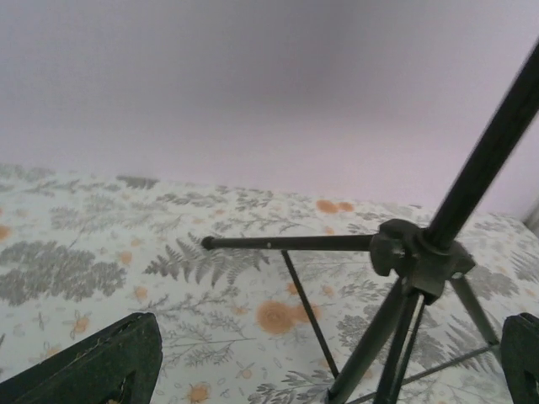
From the camera's view, to sweep the tripod leg at pixel (461, 285) away from the gripper, do you sweep to the right? Return JSON.
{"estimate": "yes"}
Moving the tripod leg at pixel (461, 285) away from the photo's centre by pulling: which side is the puller on, right or left? Return JSON.
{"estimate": "right"}
